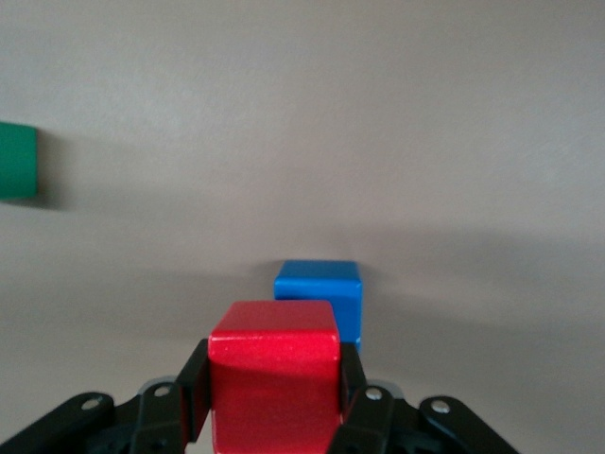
From where the picture was taken, pixel [538, 134] is about 22 centimeters away.
From where the picture was taken, pixel [316, 363] is about 14 centimeters away.
From where the picture was taken, pixel [57, 232] is about 26 centimeters away.
From where the picture was taken, pixel [199, 274] is about 26 centimeters away.
From where the picture was taken, pixel [391, 327] is about 25 centimeters away.
From where the picture was taken, pixel [205, 112] is about 24 centimeters away.
